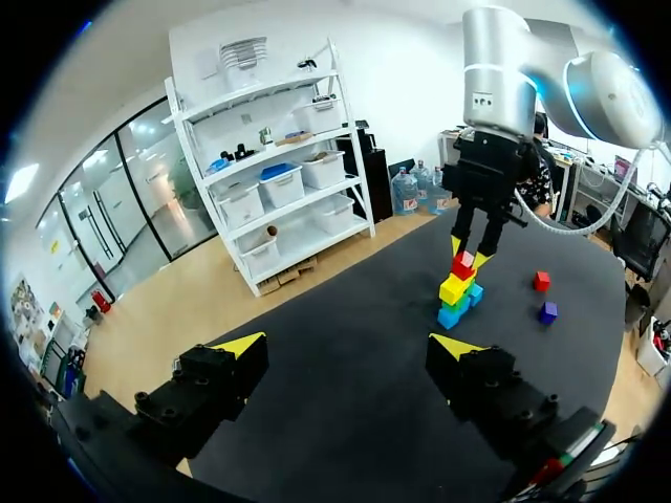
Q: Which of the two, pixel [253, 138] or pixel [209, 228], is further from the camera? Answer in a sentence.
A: My answer is pixel [209, 228].
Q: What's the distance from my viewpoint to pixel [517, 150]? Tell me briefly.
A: About 18 centimetres.
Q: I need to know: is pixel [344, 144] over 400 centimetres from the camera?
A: No.
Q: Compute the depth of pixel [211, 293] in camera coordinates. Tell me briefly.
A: Close to 173 centimetres.
